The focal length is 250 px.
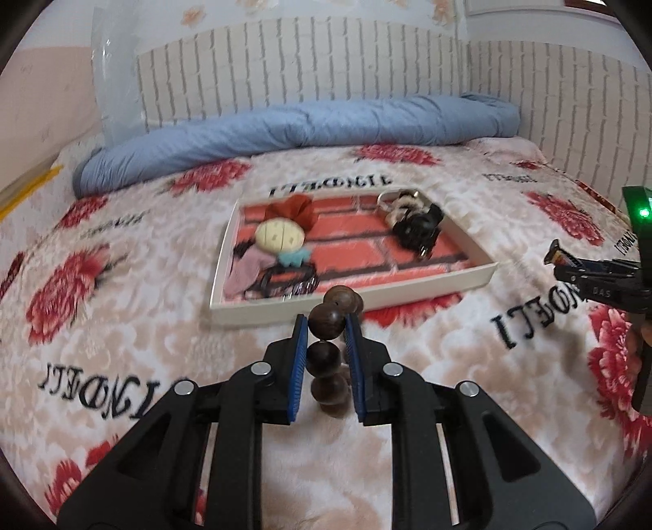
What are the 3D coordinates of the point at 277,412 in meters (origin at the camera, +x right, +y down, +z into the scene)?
(-0.014, 0.044, 0.062)

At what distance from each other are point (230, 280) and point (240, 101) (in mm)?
1105

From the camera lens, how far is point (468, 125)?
79.4 centimetres

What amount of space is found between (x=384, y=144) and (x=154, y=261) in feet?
2.656

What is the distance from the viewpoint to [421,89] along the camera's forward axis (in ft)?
3.611

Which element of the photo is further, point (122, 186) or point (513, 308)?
point (122, 186)

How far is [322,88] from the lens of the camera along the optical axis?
1.038 metres

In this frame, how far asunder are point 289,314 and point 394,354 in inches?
4.17

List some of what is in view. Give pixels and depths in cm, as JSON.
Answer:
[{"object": "white brick wall", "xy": [309, 57], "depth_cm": 92.3}, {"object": "rolled light blue quilt", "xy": [309, 122], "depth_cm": 77.0}]

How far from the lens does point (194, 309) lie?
0.258 meters

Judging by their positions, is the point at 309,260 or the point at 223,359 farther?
the point at 309,260

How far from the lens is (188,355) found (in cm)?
21.2

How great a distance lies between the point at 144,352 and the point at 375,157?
72.9 cm

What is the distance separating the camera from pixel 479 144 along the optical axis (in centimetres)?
80.8

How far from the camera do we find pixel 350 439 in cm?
15.5

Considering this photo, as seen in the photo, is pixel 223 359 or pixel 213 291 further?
pixel 213 291

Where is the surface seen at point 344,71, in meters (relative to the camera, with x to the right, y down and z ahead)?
(0.091, -0.935, 0.994)

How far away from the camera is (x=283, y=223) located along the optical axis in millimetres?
316
